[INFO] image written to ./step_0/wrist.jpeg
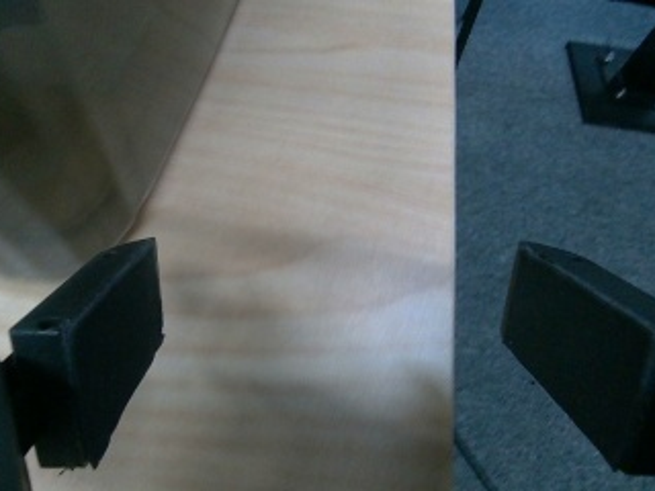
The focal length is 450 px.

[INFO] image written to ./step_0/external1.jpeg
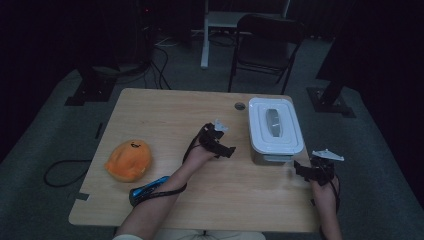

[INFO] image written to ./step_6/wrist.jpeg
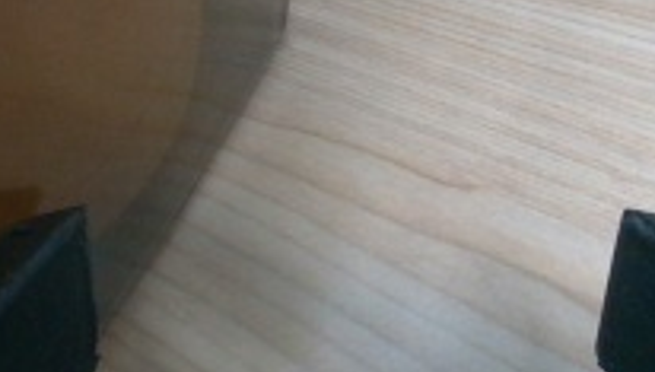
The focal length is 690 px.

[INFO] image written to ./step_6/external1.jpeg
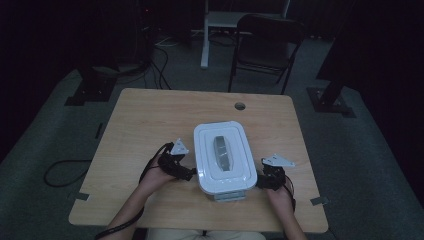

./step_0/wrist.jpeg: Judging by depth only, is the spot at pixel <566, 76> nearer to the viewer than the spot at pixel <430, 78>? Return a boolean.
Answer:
false
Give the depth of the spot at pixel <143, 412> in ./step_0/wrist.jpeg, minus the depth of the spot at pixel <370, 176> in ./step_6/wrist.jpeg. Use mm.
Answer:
-55 millimetres
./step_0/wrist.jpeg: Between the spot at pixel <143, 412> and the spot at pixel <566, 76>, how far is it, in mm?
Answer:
1315 millimetres
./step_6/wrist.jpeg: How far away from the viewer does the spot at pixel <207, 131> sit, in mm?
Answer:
169 millimetres
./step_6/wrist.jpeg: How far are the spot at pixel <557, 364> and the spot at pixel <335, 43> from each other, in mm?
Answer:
104 millimetres
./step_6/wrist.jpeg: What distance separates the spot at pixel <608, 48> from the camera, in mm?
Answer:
190 millimetres
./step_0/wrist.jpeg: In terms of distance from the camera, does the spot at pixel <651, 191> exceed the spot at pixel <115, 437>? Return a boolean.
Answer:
true
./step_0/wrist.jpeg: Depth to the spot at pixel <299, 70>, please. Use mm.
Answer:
177 millimetres
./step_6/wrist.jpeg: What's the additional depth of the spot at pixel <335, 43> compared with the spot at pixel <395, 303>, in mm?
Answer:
53 millimetres
